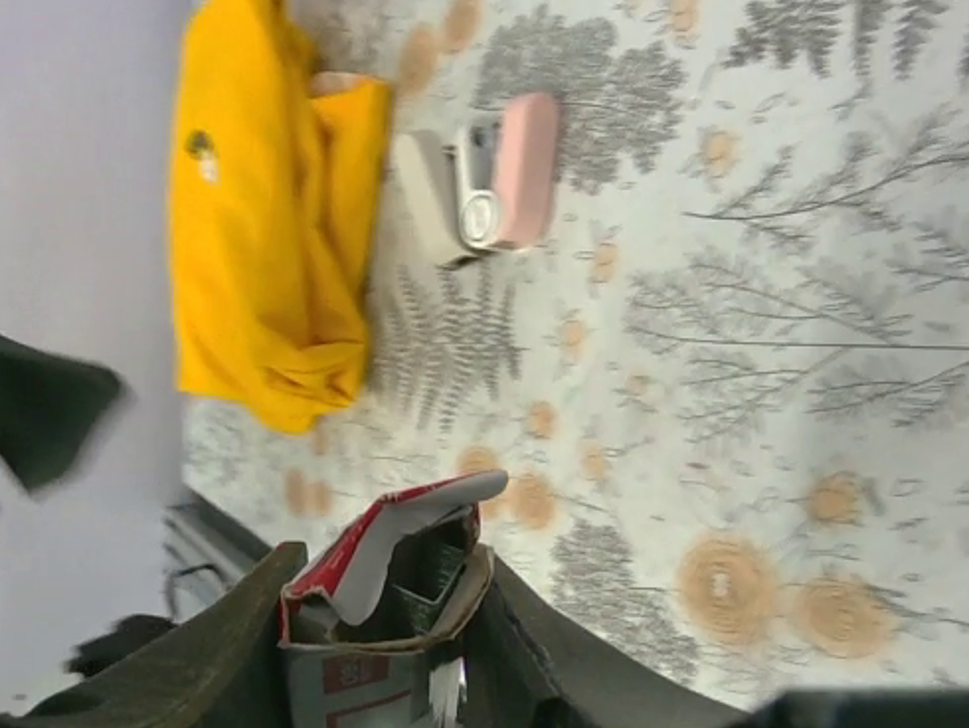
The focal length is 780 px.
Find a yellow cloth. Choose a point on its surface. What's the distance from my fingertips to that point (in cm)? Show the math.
Where the fingertips would meet: at (383, 560), depth ~ 14.9 cm
Yellow cloth: at (275, 173), depth ~ 44.9 cm
Forward = object depth - fingertip depth = 44.9 - 14.9 = 30.0 cm
Right of the fingertips ~ -6.4 cm
Down from the fingertips ~ -18.8 cm
Distance = sqrt(forward**2 + right**2 + down**2) = sqrt(30.0**2 + (-6.4)**2 + (-18.8)**2) = 36.0 cm
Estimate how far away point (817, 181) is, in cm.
25.2
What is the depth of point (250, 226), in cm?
46.0
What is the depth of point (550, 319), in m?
0.357
